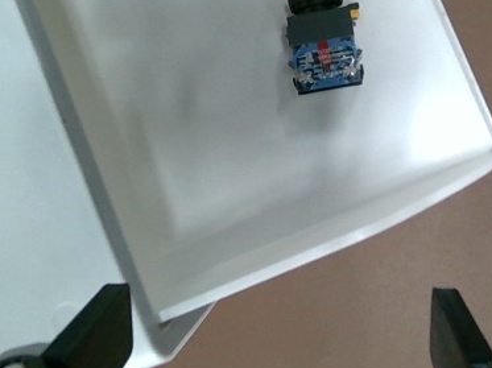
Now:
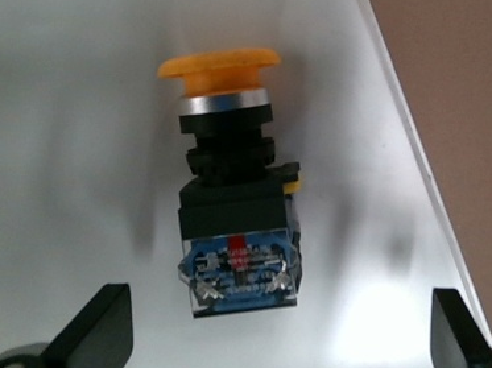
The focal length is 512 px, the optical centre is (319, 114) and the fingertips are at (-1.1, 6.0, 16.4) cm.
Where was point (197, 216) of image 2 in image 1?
[297, 31]
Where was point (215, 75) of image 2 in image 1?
out of view
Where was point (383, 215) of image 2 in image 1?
[414, 45]
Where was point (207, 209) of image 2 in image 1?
[303, 26]
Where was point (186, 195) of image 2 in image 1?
[290, 19]
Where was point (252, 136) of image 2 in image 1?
out of view
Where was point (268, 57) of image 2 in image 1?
out of view
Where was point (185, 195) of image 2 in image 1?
[290, 19]
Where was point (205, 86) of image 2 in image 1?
out of view
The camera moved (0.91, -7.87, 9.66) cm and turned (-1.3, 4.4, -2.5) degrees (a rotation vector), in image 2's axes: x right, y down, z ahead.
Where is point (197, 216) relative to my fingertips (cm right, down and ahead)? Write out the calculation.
Same point in image 1: (297, 31)
Lens distortion: small
Corrected for the turn = (297, 31) rotated by (1.3, -4.4, 2.5) degrees = (261, 17)
Disparity in y = 17 − 216 = -199 px
Pixels from centre = 17 − 114 = -97 px
Depth = (focal length × move down − pixels from centre × move ahead) ÷ disparity = (512 × (-7.87) − (-97) × 9.66) ÷ (-199) = (-4029.44 − (-937.02)) ÷ (-199) = -3092.42 ÷ (-199) = 15.5 cm
Right of the camera = (x − centre x) × depth ÷ focal length = (197 − 319) × 15.5 ÷ 512 = -3.7 cm
Down from the camera = (y − centre y) × depth ÷ focal length = (216 − 114) × 15.5 ÷ 512 = 3.1 cm
Offset = (right, down, depth) − fingertips = (-3.7, 3.1, 15.5) − (-1.1, 6.0, 16.4) = (-2.6, -2.9, -0.9) cm
If I closed now, would that point be between the fingertips? no
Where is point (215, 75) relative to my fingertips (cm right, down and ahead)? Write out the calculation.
Same point in image 1: out of view, so can't triangulate
Estimated depth ≈ 15.5 cm
Right of the camera = (x − centre x) × depth ÷ focal length = (215 − 319) × 15.5 ÷ 512 = -3.1 cm
Down from the camera = (y − centre y) × depth ÷ focal length = (75 − 114) × 15.5 ÷ 512 = -1.2 cm
Offset = (right, down, depth) − fingertips = (-3.1, -1.2, 15.5) − (-1.1, 6.0, 16.4) = (-2.0, -7.2, -0.9) cm
If I closed now, would that point be between the fingertips? no
